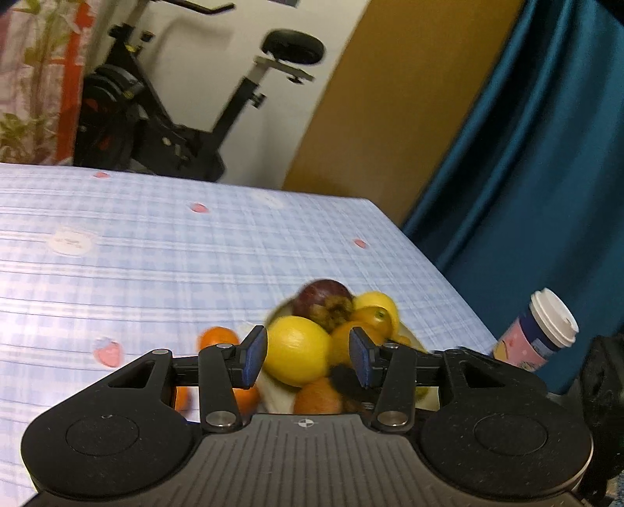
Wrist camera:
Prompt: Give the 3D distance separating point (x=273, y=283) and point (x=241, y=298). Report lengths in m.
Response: 0.046 m

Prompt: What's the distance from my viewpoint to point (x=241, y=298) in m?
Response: 0.287 m

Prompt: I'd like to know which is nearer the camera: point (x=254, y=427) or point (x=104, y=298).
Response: point (x=254, y=427)

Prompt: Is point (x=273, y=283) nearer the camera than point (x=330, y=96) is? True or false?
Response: true

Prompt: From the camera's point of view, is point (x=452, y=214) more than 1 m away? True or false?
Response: false

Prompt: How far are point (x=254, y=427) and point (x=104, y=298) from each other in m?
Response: 0.228 m

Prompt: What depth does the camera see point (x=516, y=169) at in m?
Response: 0.438 m

